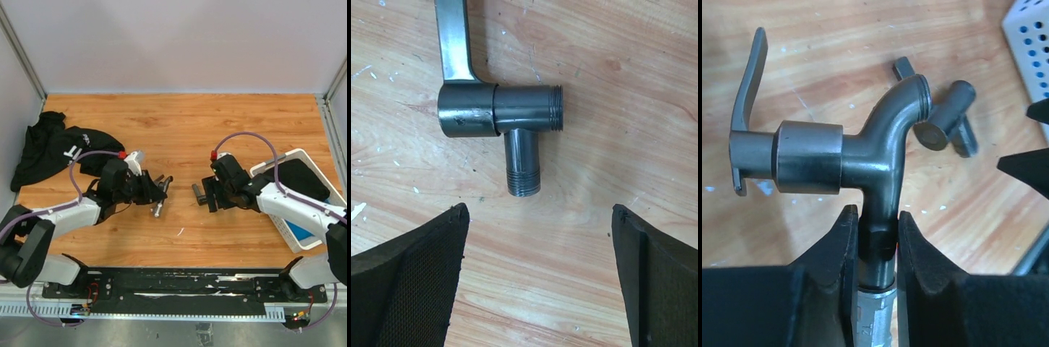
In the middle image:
Q1. you're the gripper. is the lever faucet at (499,108) less than 100 mm from your fingertips? Write 1 for yes and 0 for no.
A1. 1

